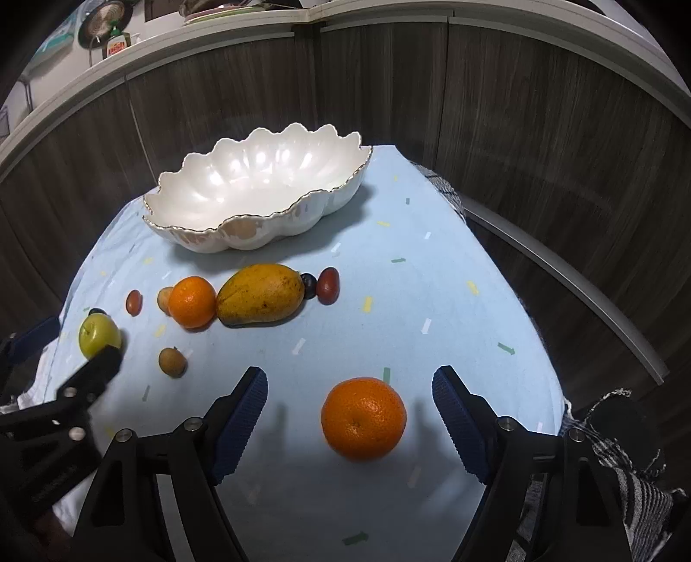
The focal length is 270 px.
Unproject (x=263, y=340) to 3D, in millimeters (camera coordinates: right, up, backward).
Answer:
(-66, -33, -197)

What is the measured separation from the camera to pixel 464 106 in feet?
1.021

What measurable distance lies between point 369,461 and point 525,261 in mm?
411

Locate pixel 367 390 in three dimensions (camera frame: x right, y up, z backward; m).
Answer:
(0.010, -0.049, -0.133)

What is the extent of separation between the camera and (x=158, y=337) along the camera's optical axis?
0.198 m

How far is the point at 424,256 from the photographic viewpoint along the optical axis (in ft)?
0.813

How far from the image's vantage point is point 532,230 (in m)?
0.343

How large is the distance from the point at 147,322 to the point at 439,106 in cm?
51.2

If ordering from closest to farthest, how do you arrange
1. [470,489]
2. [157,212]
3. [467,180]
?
1. [470,489]
2. [157,212]
3. [467,180]

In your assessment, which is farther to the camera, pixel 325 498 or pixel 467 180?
pixel 467 180

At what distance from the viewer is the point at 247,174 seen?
36.8 cm

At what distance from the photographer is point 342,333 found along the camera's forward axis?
0.199m

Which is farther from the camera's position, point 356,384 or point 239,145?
point 239,145

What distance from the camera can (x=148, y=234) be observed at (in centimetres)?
30.1

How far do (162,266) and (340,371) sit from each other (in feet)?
0.803

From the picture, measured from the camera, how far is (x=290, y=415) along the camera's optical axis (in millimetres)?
158

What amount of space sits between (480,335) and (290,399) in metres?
0.148

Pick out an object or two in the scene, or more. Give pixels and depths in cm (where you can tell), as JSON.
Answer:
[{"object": "pale blue cloth", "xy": [432, 302], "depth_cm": 21.2}, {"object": "striped fabric", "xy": [626, 475]}, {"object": "apple", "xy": [98, 335]}]
